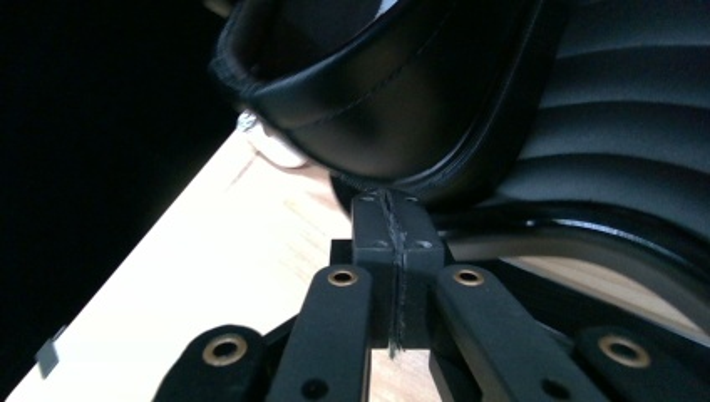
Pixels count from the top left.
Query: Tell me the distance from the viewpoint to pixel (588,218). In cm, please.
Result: 11.5 centimetres
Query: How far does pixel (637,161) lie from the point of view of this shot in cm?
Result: 11.5 centimetres
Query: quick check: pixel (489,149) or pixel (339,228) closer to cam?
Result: Pixel (489,149)
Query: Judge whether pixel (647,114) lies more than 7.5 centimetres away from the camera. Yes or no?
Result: Yes
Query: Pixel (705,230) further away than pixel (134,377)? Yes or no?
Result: No
